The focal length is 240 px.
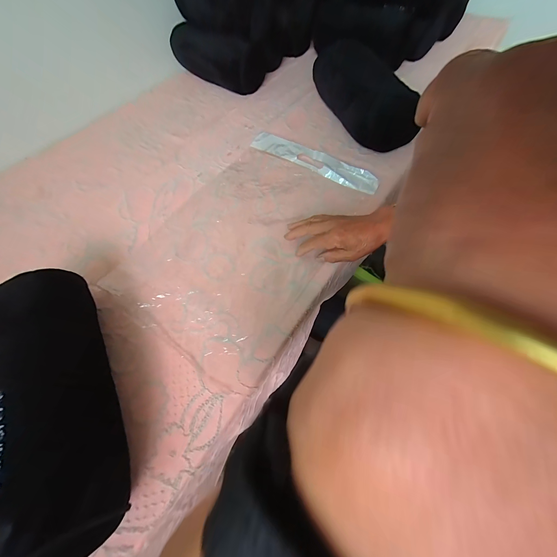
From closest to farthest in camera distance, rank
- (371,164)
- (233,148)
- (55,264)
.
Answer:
1. (55,264)
2. (371,164)
3. (233,148)

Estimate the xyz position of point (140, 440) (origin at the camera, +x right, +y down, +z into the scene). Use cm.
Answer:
(-17.2, 20.2, 29.9)

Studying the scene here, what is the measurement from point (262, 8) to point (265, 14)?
0.067 ft

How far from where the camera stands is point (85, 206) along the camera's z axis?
1.658 feet

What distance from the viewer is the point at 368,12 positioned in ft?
2.17

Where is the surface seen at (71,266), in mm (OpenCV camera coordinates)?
(-372, -22, 430)

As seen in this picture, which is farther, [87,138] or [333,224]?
[87,138]

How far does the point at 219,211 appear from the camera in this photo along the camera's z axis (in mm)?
484

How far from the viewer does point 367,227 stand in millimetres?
357

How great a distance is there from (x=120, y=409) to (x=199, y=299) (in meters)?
0.18

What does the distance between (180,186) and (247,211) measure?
0.17 meters

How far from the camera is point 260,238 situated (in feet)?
1.46

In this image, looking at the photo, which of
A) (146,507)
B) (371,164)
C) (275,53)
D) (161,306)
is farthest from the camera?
(275,53)

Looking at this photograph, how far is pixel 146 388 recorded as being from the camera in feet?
1.09

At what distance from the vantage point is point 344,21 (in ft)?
2.33

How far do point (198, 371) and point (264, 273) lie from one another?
0.598ft

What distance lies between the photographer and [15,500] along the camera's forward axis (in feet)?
0.64

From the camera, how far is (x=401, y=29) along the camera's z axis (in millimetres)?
726

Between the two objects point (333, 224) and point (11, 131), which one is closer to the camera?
point (333, 224)

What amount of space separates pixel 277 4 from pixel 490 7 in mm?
859

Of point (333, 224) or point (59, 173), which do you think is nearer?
point (333, 224)

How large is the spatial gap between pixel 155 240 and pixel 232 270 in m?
0.17

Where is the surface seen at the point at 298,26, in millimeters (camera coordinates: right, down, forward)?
(59, -747, 711)
